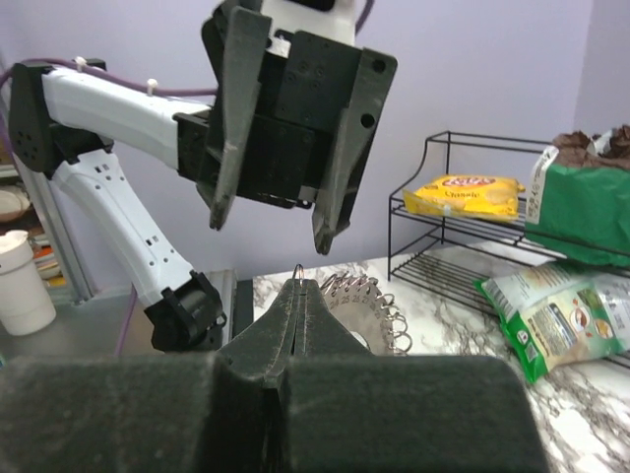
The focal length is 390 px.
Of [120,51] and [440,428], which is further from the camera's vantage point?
[120,51]

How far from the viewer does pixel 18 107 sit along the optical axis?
1.330 feet

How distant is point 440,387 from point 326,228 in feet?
0.48

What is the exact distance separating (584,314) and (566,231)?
0.351 ft

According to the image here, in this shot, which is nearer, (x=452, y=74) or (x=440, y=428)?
(x=440, y=428)

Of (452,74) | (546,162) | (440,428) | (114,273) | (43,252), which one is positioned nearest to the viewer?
(440,428)

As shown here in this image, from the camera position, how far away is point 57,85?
384 millimetres

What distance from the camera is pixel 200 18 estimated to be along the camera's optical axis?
0.62 metres

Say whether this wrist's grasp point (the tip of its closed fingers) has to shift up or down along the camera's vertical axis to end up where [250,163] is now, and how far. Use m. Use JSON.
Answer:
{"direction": "up", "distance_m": 0.065}

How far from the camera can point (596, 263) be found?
1.557 ft

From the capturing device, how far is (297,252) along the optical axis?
82.4 cm

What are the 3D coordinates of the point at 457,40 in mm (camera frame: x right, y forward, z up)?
(255, 699, 361)

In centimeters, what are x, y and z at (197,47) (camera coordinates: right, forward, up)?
(-19.9, 63.4, 31.5)

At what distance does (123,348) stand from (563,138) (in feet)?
2.31

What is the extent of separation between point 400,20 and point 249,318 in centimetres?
58.3

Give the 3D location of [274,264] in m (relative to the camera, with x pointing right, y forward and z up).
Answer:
(-0.093, 0.830, -0.055)

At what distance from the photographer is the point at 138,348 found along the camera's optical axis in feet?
2.02

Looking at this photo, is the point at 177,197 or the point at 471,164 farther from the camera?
the point at 471,164

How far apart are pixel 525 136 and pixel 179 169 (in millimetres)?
728

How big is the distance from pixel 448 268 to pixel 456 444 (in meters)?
0.77

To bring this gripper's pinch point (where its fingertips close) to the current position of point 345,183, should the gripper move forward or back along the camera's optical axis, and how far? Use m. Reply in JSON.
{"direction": "forward", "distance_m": 0.036}

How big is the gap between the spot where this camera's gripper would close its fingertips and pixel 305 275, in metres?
0.65

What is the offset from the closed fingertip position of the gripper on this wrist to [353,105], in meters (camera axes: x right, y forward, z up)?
(0.025, 0.055, 0.090)

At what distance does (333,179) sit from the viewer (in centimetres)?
18.8

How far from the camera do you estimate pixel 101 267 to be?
0.77 m

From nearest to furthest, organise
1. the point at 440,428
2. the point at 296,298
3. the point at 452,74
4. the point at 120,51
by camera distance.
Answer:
the point at 440,428
the point at 296,298
the point at 120,51
the point at 452,74

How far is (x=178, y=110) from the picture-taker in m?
0.35
